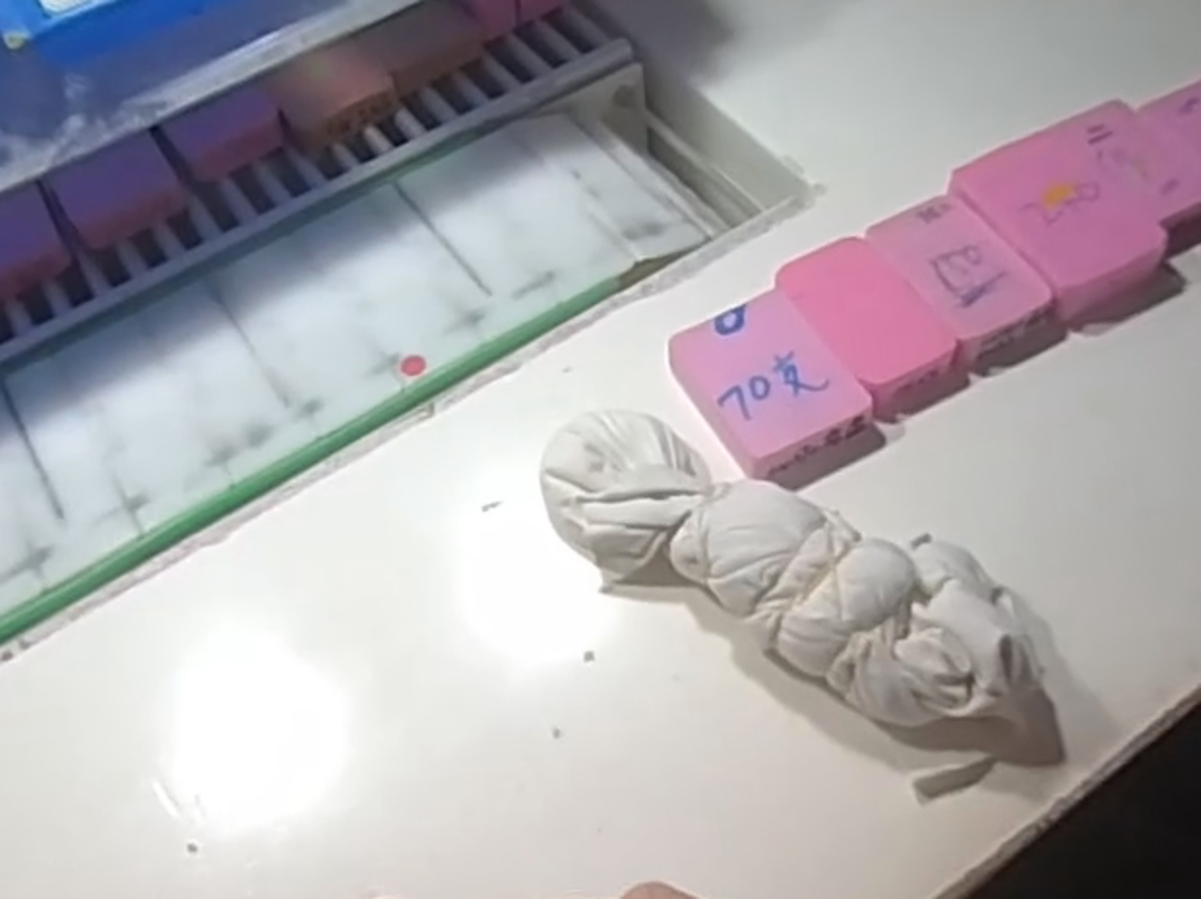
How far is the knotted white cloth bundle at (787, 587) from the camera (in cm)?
37.4
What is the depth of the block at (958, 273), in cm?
45.4
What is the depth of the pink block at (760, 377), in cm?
43.2
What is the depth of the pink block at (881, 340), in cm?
44.7
